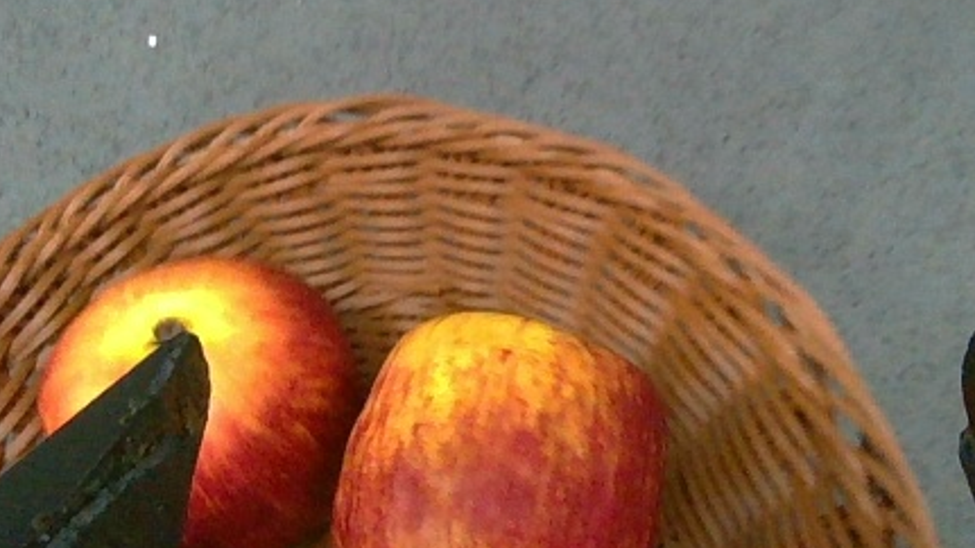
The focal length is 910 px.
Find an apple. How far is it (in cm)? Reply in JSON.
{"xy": [503, 472], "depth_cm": 17.5}
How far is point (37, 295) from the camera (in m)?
0.224
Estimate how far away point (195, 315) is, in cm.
19.9
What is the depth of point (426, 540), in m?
0.170
